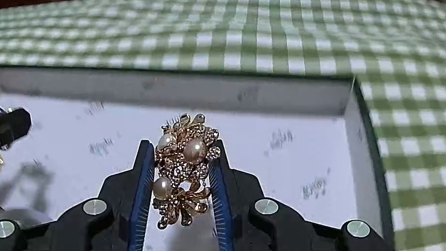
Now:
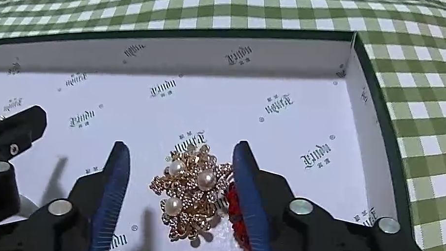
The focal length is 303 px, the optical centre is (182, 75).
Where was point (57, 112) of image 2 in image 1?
[77, 138]
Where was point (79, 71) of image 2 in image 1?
[97, 99]
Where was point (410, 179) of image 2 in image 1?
[398, 209]
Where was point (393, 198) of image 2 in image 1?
[380, 226]
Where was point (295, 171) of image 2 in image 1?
[294, 201]
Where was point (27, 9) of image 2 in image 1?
[44, 34]
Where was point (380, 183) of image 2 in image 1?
[369, 213]
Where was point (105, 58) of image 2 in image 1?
[124, 90]
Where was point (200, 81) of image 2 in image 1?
[211, 116]
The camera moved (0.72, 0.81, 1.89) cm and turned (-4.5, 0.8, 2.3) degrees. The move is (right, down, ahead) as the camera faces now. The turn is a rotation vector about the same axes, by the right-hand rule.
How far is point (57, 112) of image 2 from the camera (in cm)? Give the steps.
Match in image 1: (77, 138)
Lens distortion: too large to triangulate
Estimated depth ≈ 20.4 cm
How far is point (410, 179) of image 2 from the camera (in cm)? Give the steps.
Match in image 1: (398, 209)
Lens distortion: too large to triangulate
Estimated depth ≈ 12.6 cm
